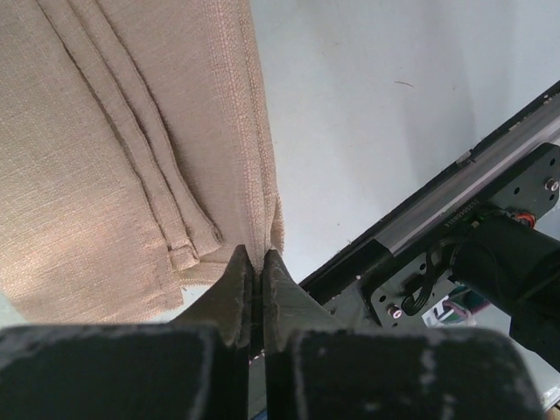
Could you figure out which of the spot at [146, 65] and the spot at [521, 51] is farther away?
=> the spot at [521, 51]
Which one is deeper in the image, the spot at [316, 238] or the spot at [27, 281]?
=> the spot at [316, 238]
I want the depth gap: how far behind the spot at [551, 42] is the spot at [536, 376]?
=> 27.6 cm
